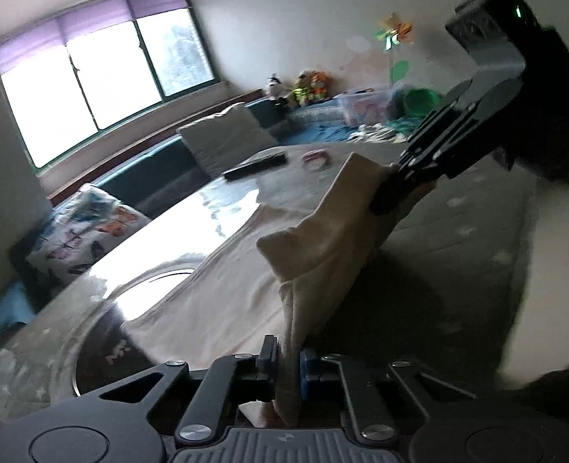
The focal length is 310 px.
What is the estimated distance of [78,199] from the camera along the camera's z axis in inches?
59.04

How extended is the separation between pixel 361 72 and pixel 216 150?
3.872 ft

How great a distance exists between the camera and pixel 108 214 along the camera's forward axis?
4.955 feet

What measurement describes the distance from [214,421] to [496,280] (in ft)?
0.906

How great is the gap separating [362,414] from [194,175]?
216.9 cm

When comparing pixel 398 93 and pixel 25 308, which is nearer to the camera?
pixel 25 308

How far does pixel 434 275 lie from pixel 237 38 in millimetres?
3035

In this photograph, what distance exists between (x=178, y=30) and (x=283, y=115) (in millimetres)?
1562

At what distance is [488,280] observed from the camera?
0.241m

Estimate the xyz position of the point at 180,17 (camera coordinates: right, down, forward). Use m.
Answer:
(-1.075, -2.272, 2.577)

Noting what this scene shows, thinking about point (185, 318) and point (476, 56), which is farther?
point (185, 318)

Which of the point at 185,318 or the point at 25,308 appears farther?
the point at 25,308

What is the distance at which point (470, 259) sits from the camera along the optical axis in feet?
0.892

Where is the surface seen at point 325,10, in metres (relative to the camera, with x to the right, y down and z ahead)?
(0.292, -1.644, 1.875)

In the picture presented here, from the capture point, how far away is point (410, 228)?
34.7 cm

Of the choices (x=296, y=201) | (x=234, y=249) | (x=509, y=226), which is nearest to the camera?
(x=509, y=226)

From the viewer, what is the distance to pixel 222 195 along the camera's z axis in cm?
66.2

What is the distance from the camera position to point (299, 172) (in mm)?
637

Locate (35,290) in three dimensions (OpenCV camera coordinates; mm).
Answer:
(-1362, 272, 1280)

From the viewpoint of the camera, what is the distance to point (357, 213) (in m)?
0.219

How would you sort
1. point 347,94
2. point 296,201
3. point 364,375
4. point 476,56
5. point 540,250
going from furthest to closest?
point 347,94 > point 296,201 > point 540,250 > point 476,56 > point 364,375

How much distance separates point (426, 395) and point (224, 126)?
2230mm

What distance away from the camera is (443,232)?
32.2 centimetres
